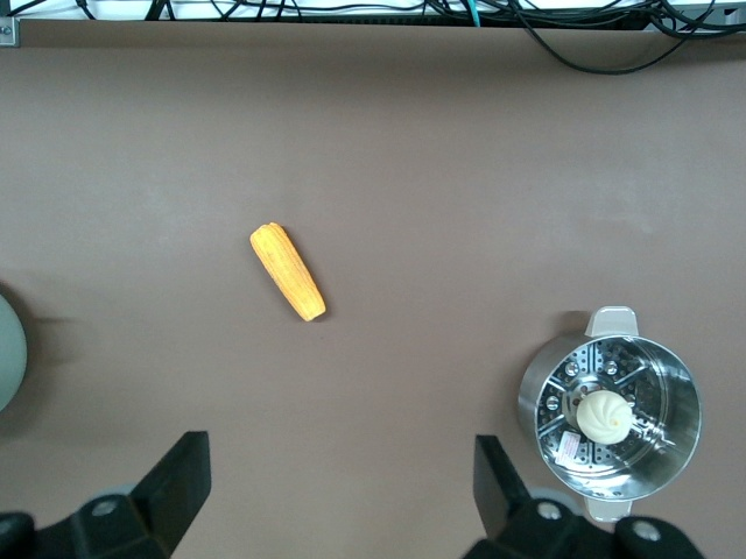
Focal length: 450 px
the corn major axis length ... 16cm
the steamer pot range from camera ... 67cm
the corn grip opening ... 5cm
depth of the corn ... 65cm
